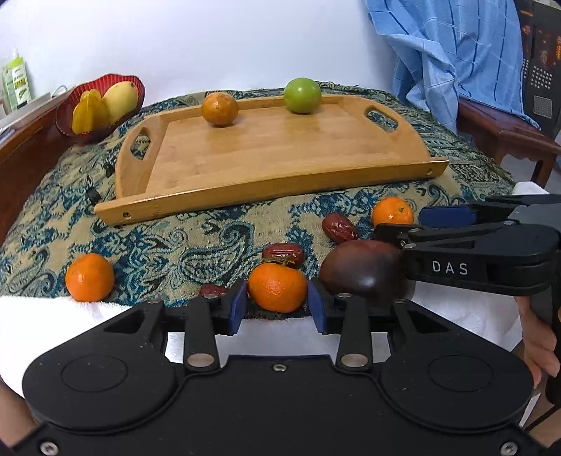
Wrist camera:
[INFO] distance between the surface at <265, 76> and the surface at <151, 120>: 45.5 cm
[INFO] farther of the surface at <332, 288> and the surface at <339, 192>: the surface at <339, 192>
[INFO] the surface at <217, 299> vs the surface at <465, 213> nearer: the surface at <217, 299>
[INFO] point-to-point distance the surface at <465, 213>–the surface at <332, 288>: 12.9 cm
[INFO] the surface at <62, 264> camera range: 18.7 cm
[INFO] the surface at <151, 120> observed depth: 34.4 cm
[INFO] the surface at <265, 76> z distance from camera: 68.0 cm
